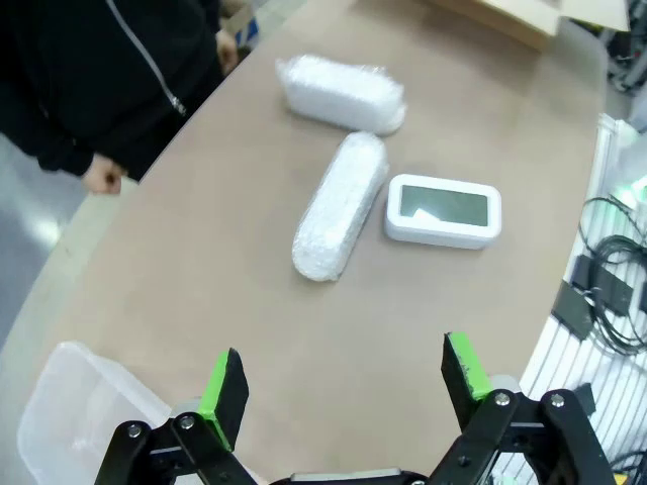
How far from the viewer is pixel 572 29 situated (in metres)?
0.556

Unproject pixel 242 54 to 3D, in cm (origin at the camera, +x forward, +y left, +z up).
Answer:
(178.8, 44.3, 105.9)

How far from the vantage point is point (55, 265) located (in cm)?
144.0

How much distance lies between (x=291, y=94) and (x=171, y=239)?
0.259m

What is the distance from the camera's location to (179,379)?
41.8 cm

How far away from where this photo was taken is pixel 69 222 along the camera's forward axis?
1.489 metres

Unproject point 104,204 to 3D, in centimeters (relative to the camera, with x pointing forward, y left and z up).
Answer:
(148.6, 101.3, 19.5)

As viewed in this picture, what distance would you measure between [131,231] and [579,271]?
0.747 meters

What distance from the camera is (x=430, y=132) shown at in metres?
0.493

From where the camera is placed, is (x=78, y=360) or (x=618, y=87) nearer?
(x=78, y=360)

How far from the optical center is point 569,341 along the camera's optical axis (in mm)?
524

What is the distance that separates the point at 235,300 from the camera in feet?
1.455

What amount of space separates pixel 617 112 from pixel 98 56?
2.372 metres

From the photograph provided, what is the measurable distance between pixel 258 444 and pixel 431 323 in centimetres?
25.3

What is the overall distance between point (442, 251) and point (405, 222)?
0.239 feet

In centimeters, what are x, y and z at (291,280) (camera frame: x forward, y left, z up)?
(44.6, 3.8, -4.1)

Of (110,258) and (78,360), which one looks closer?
(78,360)

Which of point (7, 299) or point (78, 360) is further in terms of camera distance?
point (7, 299)

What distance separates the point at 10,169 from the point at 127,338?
85.46 inches

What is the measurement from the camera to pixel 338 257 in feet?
1.243

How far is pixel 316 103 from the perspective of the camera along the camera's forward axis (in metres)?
0.470

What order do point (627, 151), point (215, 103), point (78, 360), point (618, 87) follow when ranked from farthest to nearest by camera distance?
point (618, 87), point (627, 151), point (215, 103), point (78, 360)

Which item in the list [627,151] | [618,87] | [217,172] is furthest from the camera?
[618,87]
